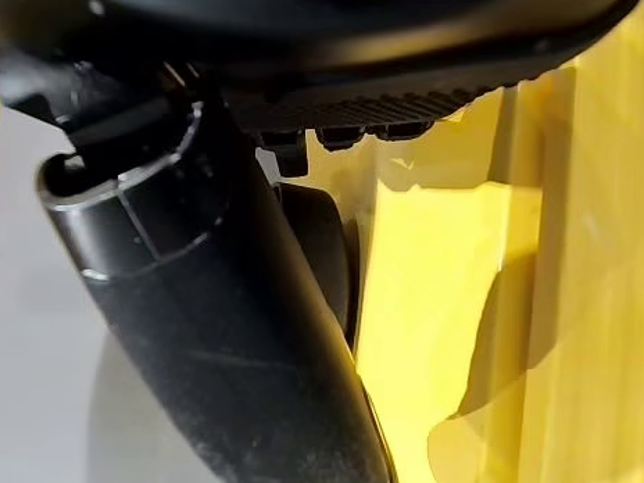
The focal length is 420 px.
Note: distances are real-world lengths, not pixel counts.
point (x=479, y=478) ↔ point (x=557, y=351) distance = 39 millimetres.
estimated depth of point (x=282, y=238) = 62 millimetres.
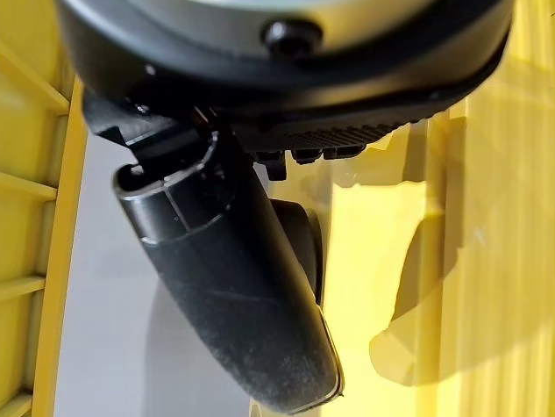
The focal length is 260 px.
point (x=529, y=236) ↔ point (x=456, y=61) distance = 93 millimetres.
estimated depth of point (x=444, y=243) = 102 millimetres.
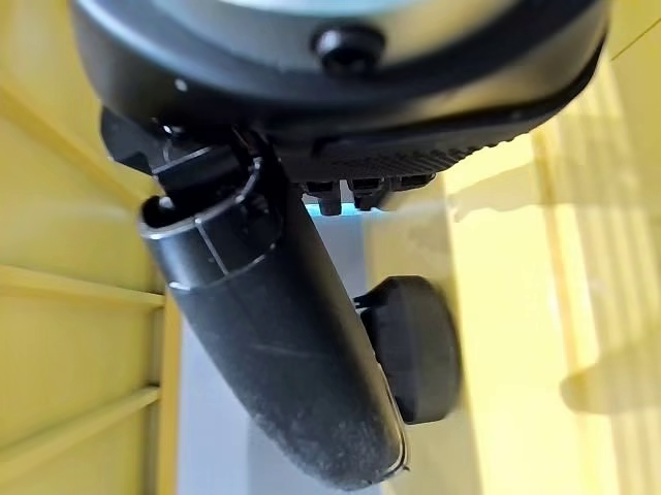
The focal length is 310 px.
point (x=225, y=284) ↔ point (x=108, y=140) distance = 34 millimetres.
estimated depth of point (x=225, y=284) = 54 millimetres.
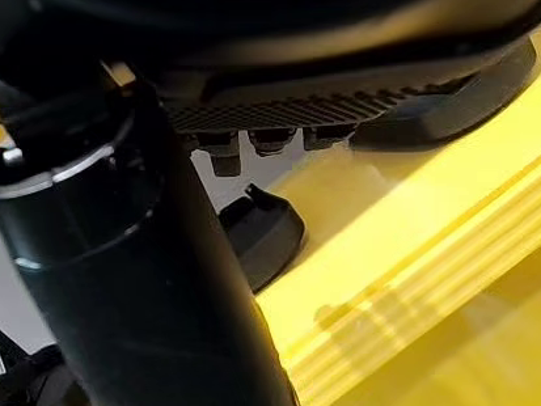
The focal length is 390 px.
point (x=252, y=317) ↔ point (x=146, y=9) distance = 53 millimetres.
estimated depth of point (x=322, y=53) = 54 millimetres.
